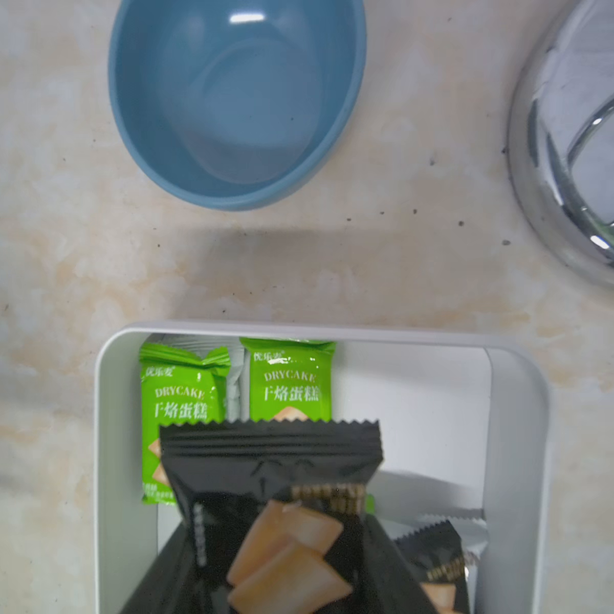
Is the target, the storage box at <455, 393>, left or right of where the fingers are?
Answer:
right
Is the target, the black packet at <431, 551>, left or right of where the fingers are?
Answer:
right
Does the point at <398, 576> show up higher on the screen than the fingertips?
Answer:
no
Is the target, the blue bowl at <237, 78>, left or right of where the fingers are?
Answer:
left
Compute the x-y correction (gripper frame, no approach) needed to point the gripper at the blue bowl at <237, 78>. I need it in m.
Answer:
left: 0.025, then up: 0.114
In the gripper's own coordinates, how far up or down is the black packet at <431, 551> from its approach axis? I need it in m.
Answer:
down: 0.070
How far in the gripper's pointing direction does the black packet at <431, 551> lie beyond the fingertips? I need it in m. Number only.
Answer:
0.034
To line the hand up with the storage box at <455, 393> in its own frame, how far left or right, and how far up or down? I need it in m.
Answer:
right: 0.090, then down: 0.024
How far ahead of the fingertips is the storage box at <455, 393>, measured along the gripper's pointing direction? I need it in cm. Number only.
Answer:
8.2
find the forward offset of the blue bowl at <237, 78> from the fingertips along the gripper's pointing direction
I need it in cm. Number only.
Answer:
15.9
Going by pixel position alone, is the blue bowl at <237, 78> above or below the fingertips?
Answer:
above
